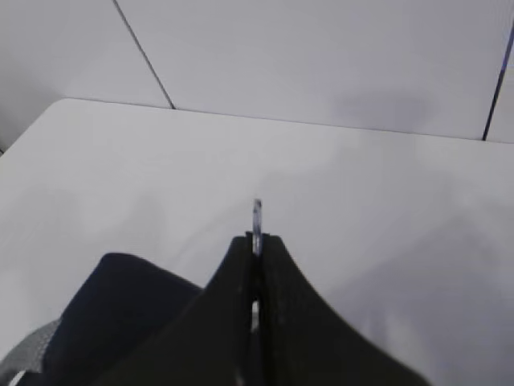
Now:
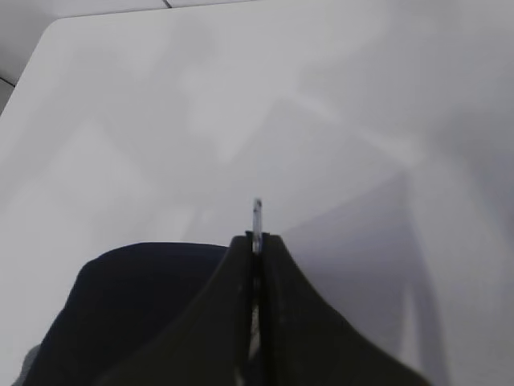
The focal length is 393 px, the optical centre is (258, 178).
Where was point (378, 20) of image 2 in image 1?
[351, 150]
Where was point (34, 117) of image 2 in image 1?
[17, 183]
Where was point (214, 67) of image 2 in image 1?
[204, 165]
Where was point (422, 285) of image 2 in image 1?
out of view
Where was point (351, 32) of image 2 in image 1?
[328, 155]
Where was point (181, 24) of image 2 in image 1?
[179, 123]
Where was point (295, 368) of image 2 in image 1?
on the gripper
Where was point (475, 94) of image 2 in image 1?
[429, 224]
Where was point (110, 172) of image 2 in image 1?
[84, 247]
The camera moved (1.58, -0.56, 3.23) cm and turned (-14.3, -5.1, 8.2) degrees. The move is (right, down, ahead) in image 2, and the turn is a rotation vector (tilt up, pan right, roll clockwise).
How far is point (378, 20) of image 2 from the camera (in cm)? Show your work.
In image 1: (351, 150)
Lens distortion: small
Without the rotation = (351, 150) rotated by (14.3, 5.1, -8.2) degrees = (382, 28)
Disparity in y = 28 − 20 = 8 px, too small to triangulate
Depth by eye ≈ 39.5 cm
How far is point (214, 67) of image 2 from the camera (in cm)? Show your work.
In image 1: (204, 165)
Lens distortion: small
Without the rotation = (204, 165) rotated by (14.3, 5.1, -8.2) degrees = (229, 70)
Disparity in x = 229 − 214 = 15 px
Pixels from centre = 229 − 258 = -29 px
Depth = (focal length × move right − pixels from centre × move ahead) ÷ disparity = (393 × 1.58 − (-29) × 3.23) ÷ 15 = (620.94 − (-93.67)) ÷ 15 = 714.61 ÷ 15 = 47.6 cm
